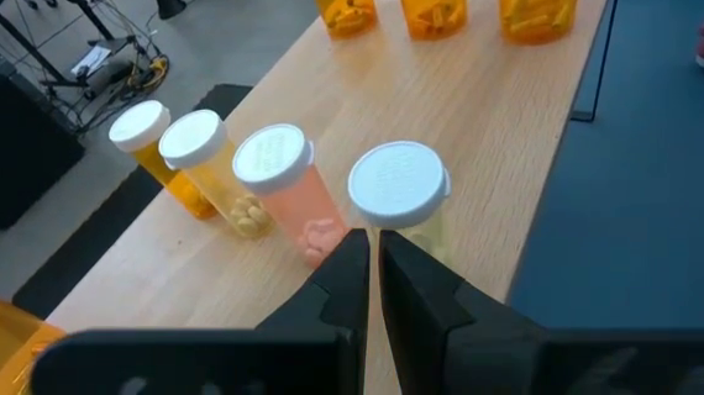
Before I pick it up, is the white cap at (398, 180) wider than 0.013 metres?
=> yes
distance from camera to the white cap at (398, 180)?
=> Its depth is about 0.107 metres.
